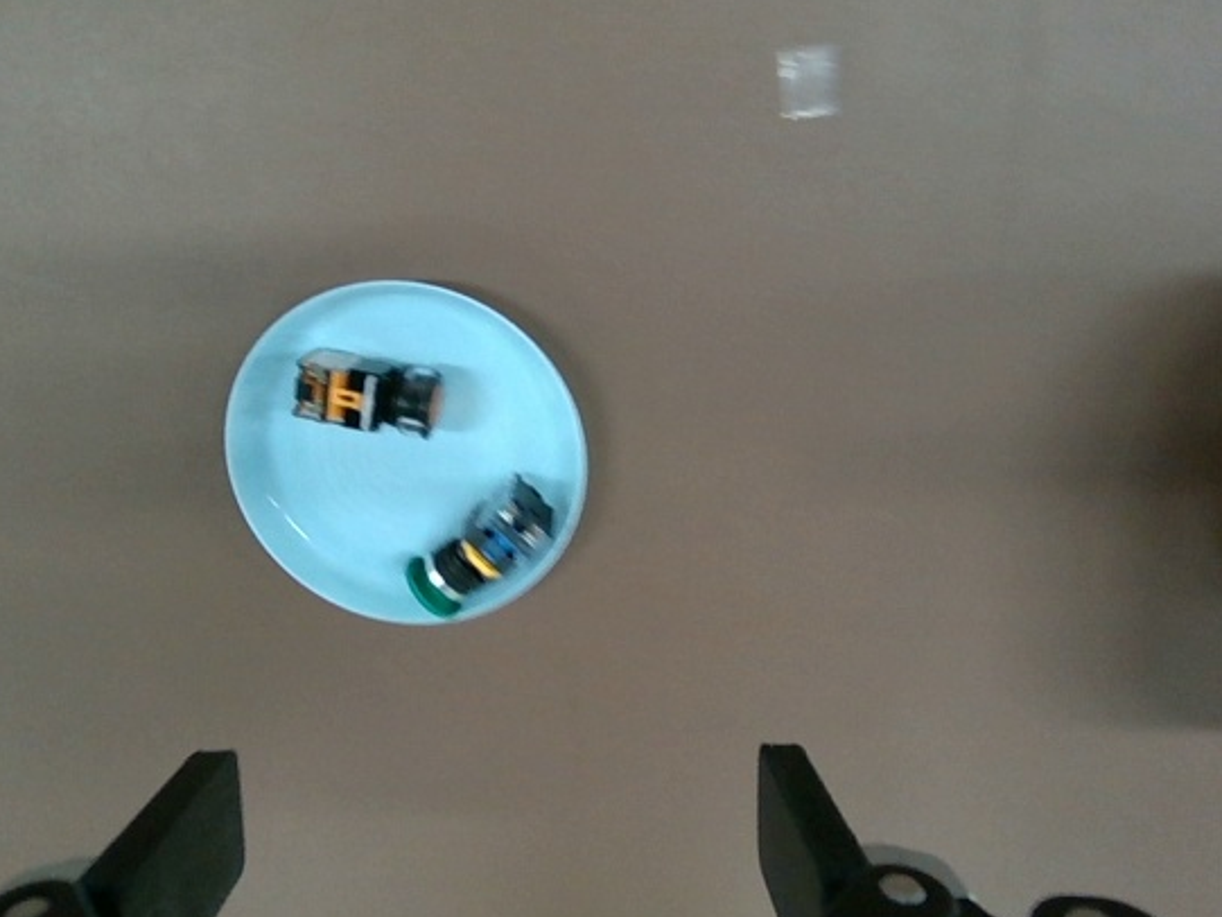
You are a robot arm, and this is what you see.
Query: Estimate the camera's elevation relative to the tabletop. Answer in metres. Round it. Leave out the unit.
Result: 0.43
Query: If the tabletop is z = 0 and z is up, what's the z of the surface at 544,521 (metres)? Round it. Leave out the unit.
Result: 0.02
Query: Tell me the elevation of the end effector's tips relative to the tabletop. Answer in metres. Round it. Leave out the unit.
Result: 0.29
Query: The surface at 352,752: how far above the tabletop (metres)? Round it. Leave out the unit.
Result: 0.00
